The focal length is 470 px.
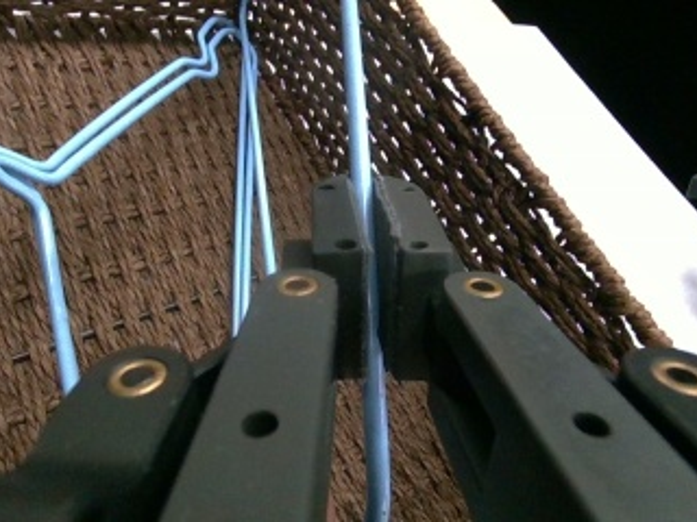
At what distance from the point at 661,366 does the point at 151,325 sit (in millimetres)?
188

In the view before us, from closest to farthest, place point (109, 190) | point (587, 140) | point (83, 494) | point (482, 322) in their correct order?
point (83, 494) → point (482, 322) → point (109, 190) → point (587, 140)

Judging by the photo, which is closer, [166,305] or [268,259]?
[166,305]

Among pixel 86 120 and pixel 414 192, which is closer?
pixel 414 192

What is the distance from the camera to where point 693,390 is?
6.2 cm

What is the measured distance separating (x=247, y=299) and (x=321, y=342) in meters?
0.170

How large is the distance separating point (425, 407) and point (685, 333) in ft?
1.074

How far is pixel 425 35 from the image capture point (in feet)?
0.719

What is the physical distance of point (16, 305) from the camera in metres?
0.181

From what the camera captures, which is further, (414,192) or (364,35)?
(364,35)

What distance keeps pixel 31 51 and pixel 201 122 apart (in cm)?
9.3

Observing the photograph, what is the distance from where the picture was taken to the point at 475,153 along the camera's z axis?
0.214m

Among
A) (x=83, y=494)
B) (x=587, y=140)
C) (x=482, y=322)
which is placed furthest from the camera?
(x=587, y=140)

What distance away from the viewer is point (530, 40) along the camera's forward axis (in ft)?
2.139

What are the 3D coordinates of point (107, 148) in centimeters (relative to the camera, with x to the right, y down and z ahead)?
(-12.3, -5.7, 23.6)

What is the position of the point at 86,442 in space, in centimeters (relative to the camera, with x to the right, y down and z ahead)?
(-2.9, 2.0, 5.1)

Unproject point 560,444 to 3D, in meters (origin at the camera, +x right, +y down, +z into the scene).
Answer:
(0.023, 0.020, 0.051)

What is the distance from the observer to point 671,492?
0.046 m

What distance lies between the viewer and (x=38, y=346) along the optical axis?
177 mm

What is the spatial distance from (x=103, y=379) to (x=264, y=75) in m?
0.299

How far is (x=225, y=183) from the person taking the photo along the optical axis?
0.261 m

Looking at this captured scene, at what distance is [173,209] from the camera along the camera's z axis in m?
0.236

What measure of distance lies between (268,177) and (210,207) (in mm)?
46
